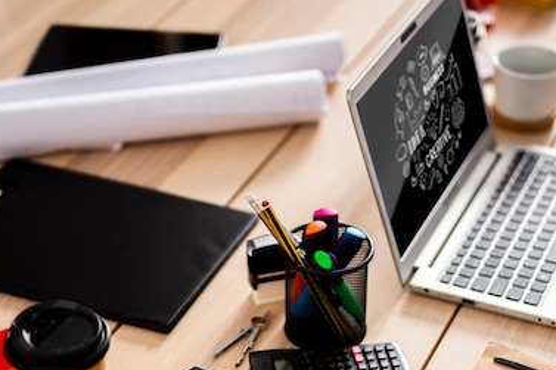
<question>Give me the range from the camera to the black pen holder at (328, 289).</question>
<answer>1392 mm</answer>
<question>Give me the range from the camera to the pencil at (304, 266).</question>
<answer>1374 mm</answer>
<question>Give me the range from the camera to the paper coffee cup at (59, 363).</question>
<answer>1257 mm</answer>
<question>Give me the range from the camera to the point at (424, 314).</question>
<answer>1490 mm</answer>
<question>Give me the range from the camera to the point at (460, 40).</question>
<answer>1620 mm</answer>
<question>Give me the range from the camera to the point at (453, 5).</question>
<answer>1607 mm</answer>
